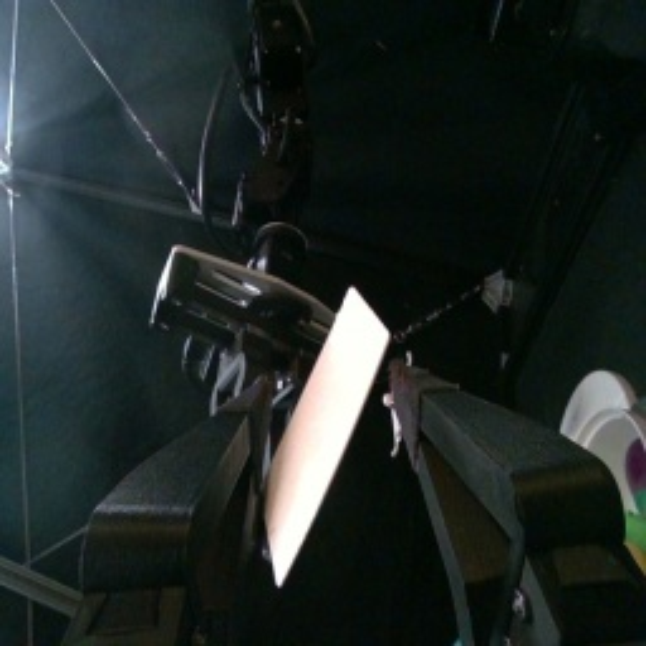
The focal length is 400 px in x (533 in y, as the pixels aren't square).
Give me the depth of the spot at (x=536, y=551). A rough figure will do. 7 centimeters.
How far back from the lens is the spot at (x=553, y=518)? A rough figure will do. 7 centimeters.
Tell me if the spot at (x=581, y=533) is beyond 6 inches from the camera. No.
